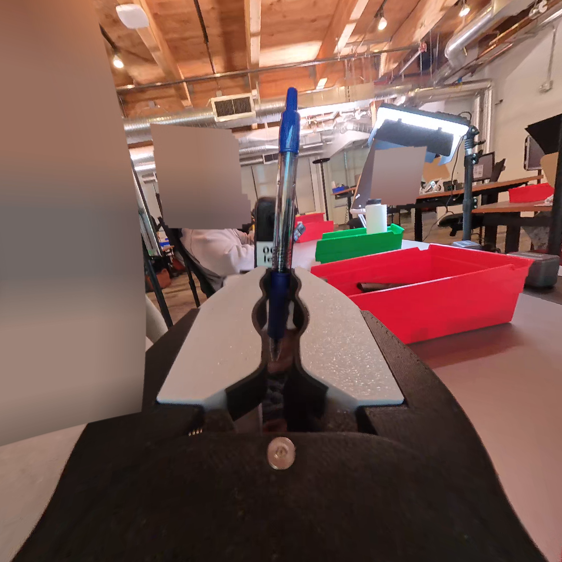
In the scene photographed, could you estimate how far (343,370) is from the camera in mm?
71

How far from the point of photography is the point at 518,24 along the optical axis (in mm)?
3165

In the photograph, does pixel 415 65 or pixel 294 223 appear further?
pixel 415 65

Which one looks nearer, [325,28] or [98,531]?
[98,531]

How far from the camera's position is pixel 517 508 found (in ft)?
0.564

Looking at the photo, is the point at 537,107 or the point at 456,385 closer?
the point at 456,385

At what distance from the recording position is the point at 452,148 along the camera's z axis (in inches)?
29.66

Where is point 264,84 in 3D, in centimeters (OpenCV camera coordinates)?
(-29.3, -352.2, 445.8)

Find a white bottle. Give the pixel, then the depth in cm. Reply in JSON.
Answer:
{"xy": [376, 219], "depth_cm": 89.0}

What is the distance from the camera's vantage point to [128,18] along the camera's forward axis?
8.167 feet

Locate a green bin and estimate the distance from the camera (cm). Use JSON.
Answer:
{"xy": [358, 245], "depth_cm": 85.0}

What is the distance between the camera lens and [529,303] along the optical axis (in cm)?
43.0

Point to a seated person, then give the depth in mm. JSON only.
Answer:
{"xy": [216, 249], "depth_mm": 1021}

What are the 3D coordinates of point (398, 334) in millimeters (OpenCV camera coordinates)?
(176, 81, 366)

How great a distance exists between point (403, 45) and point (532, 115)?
2387mm

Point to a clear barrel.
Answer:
(286, 189)

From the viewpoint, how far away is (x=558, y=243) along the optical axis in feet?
4.105

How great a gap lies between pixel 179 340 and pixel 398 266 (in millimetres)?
555

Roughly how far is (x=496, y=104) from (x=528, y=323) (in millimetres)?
6367

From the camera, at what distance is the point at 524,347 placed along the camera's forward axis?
1.074ft

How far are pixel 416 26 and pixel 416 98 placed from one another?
1002 millimetres
